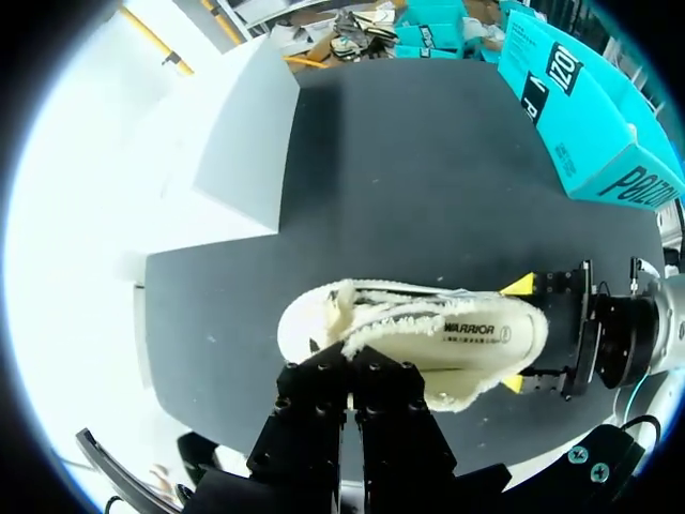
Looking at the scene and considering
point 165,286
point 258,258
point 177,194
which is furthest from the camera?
point 165,286

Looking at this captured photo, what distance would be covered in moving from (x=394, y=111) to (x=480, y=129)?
0.406ft

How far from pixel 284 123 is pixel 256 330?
288 mm

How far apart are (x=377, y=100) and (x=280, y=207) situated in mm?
217

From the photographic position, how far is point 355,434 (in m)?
0.213

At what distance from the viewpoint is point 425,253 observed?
229mm

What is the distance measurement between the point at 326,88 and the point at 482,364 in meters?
0.445

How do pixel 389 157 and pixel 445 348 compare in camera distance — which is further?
pixel 389 157

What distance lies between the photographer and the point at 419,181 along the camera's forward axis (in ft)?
0.795

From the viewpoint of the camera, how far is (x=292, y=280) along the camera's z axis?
0.850 feet

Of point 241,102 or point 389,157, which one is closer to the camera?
point 241,102

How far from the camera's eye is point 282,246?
269 mm

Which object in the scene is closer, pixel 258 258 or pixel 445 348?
pixel 445 348

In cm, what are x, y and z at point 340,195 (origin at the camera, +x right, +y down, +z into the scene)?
(-1.1, -8.2, 26.2)

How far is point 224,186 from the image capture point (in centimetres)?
17.2

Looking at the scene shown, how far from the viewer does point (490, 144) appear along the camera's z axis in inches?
8.89

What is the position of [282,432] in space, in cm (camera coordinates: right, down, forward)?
(-2.2, 5.4, 5.5)

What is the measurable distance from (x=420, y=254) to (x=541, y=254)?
153 millimetres

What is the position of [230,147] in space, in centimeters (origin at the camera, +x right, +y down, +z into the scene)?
(-11.4, -11.2, 17.3)

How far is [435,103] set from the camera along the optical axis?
25.3 centimetres

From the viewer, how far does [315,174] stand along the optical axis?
0.903 ft

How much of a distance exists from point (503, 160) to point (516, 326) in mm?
204

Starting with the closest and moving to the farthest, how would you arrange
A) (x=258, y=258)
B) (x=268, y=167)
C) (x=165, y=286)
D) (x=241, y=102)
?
1. (x=241, y=102)
2. (x=268, y=167)
3. (x=258, y=258)
4. (x=165, y=286)
